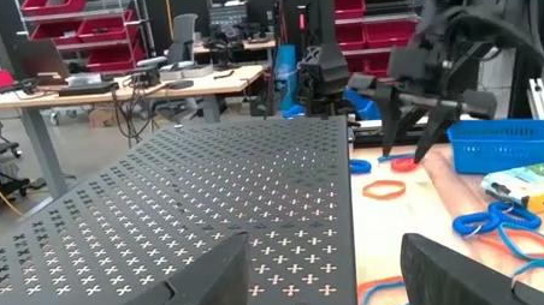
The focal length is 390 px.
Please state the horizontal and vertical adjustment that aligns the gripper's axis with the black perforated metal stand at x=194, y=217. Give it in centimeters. left: 7.1 centimeters, down: 4.4 centimeters
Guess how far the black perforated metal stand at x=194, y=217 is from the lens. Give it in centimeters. 23.7 centimeters
